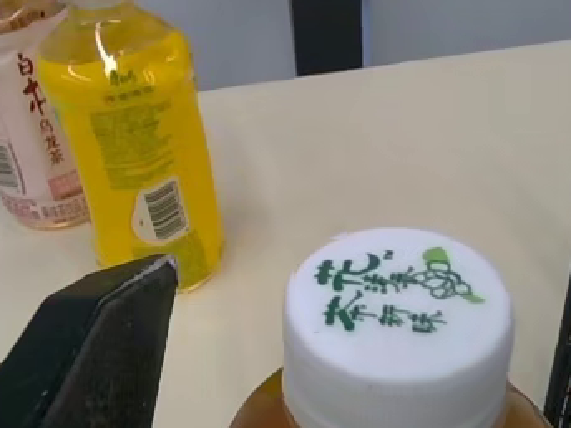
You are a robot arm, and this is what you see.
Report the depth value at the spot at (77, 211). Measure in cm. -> About 36cm.
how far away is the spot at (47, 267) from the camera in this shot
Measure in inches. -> 13in or so.
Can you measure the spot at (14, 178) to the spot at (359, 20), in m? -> They're about 0.39m apart.
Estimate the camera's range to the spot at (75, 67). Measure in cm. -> Its depth is about 25cm.
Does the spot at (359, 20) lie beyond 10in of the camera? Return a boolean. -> true
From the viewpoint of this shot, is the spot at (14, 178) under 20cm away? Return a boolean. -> false
